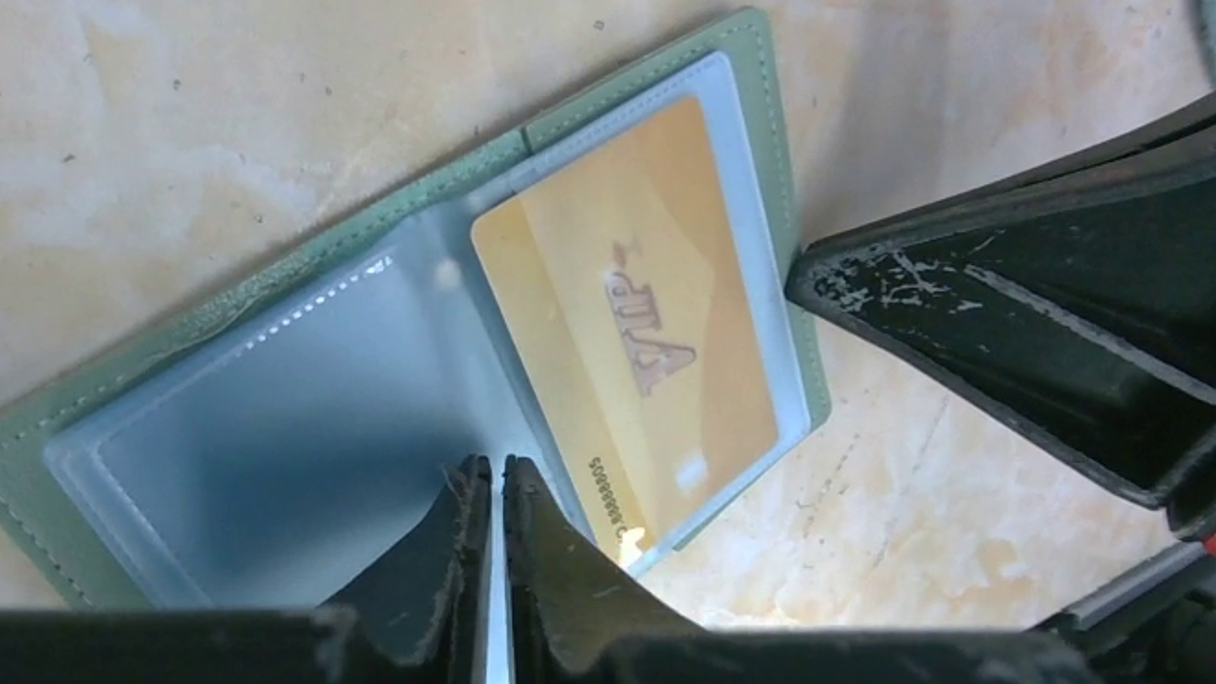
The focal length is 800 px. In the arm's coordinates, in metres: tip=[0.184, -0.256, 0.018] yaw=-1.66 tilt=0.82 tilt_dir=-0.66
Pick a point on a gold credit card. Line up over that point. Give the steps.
Gold credit card: at (605, 249)
Where the gripper would land: (473, 465)
Offset right in the picture: about 0.024 m
Offset up in the picture: about 0.042 m
Picture right, in the arm's axes = (cos(yaw), sin(yaw)) = (cos(-1.66), sin(-1.66)) = (-0.089, -0.996)
Picture up, in the arm's axes = (-sin(yaw), cos(yaw)) = (0.996, -0.089)
Move = offset right * picture right + offset up * picture up = 0.024 * (-0.089, -0.996) + 0.042 * (0.996, -0.089) = (0.040, -0.028) m
Goal = tip + move = (0.184, -0.256) + (0.040, -0.028) = (0.224, -0.284) m
Distance to move = sqrt(0.040^2 + (-0.028)^2) = 0.049 m
Lined up already (within 0.02 m)? 0.049 >= 0.02, so no
